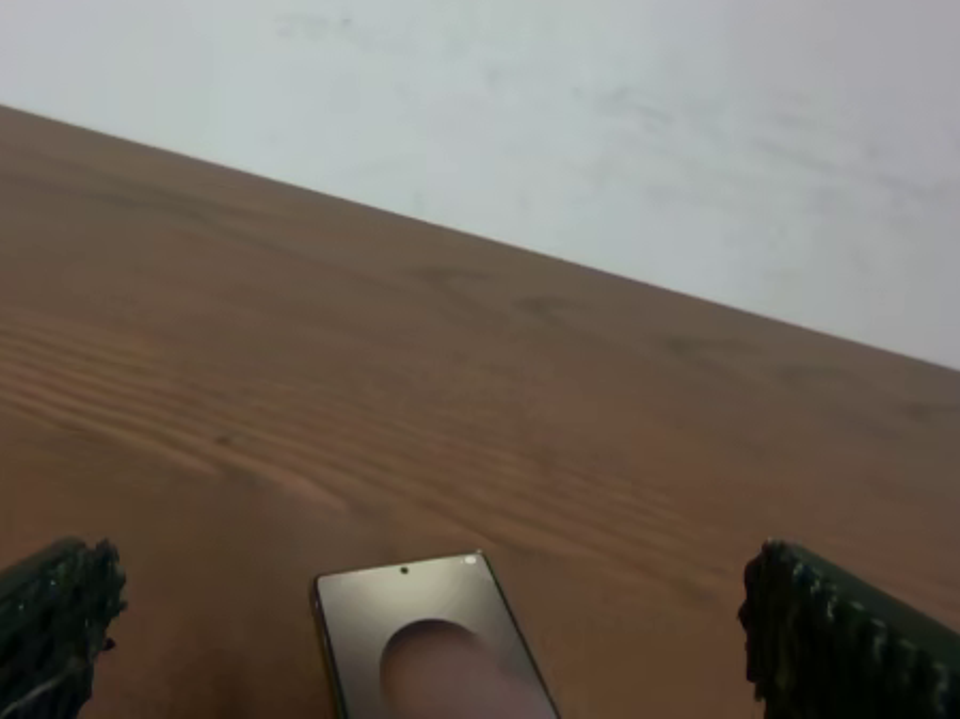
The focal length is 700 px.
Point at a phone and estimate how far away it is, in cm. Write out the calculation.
Location: (423, 645)
Opposite edges: (326, 663), (522, 634)
Size in pixels = √((522 − 326)² + (663 − 634)²) = 198 px
Real size ≈ 7.8 cm
Distance from the camera = focal length × real size ÷ size in pixels = 700 × 7.8 ÷ 198 = 27.6 cm
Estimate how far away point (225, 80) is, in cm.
58.1
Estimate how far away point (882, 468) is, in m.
0.463
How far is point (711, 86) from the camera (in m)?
0.542
